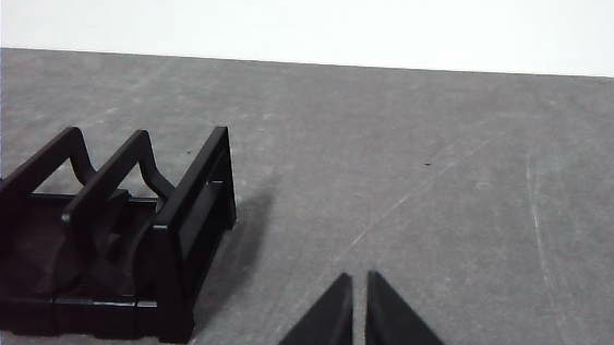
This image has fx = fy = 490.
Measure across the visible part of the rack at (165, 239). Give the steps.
Actual size ≈ 10.6 cm
Opposite edges: (118, 149), (118, 337)
Size in pixels = 337 - 149 = 188 px
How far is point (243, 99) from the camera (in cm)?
57.1
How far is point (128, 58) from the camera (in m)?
0.68
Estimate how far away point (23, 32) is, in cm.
68.8
